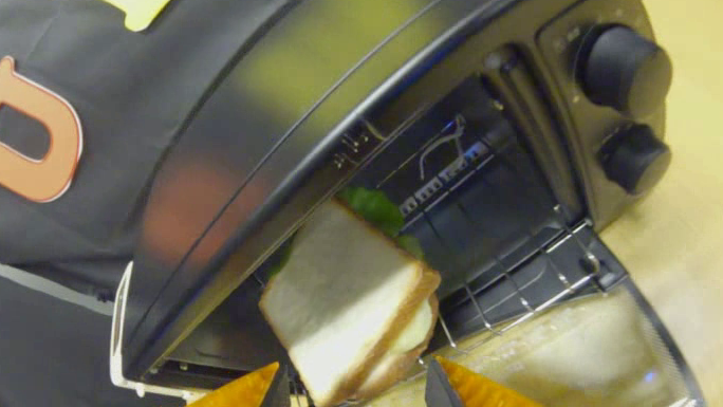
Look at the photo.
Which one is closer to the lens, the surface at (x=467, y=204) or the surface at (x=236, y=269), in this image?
surface at (x=236, y=269)
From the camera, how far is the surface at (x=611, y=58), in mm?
69
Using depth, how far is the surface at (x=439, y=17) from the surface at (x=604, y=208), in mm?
150
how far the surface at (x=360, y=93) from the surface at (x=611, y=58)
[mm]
76
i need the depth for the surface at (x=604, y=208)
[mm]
153
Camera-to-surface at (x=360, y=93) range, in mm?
82
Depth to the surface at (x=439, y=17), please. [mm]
74
